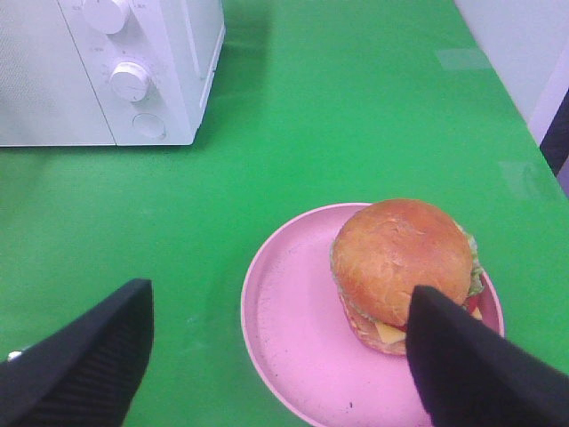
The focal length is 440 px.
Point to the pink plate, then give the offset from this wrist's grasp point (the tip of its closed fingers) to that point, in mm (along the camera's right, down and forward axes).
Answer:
(284,330), offset (0, 79, 249)

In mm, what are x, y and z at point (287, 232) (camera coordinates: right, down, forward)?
(3, 33, 413)

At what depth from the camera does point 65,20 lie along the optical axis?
1.395 ft

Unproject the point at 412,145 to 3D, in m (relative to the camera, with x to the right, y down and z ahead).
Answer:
(0.154, -0.062, 0.535)

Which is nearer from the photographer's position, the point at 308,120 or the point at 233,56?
the point at 308,120

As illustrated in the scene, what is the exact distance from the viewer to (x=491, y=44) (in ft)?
2.17

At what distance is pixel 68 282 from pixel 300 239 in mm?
221

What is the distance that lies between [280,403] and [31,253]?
29.1 cm

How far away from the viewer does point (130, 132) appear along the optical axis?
0.52 metres

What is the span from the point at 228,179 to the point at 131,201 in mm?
108

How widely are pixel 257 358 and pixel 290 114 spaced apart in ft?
1.11

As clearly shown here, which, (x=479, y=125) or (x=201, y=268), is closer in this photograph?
(x=201, y=268)

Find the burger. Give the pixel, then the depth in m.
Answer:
(404, 271), 0.302 m

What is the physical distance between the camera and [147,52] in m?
0.45

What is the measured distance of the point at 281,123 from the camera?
1.889 feet

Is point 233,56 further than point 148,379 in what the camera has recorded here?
Yes

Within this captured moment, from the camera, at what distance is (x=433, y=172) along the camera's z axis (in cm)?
50.1

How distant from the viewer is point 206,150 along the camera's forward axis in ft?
1.78

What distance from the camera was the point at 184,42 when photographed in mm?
490
